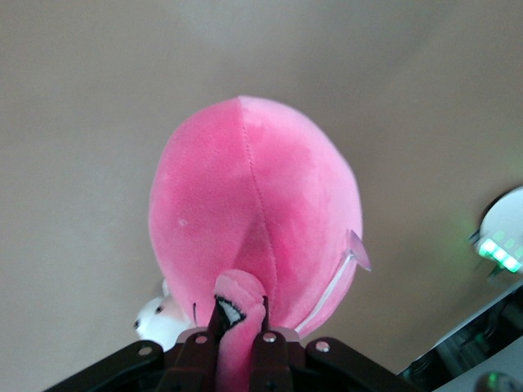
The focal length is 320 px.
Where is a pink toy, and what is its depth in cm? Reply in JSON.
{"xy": [255, 214], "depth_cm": 16.2}
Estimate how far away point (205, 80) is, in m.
0.486
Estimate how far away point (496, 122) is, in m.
0.539
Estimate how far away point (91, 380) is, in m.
0.095
